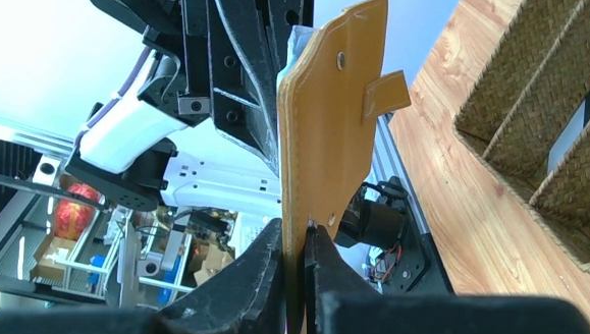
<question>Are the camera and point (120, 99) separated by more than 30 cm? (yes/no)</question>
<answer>Yes</answer>
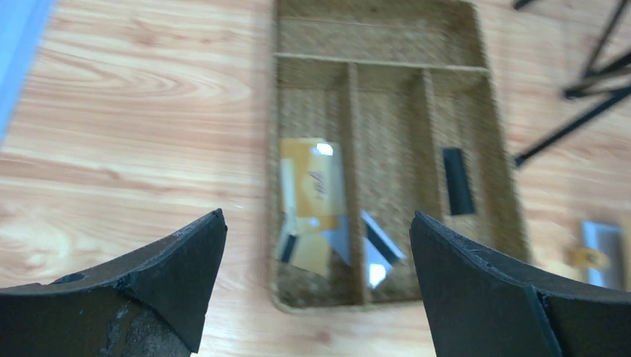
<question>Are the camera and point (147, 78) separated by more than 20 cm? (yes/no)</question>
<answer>Yes</answer>
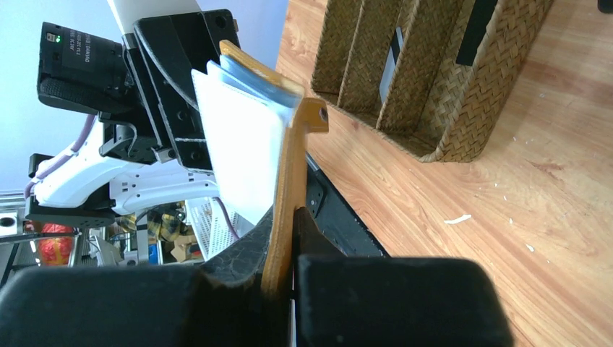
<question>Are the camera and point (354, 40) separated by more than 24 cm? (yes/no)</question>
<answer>Yes</answer>
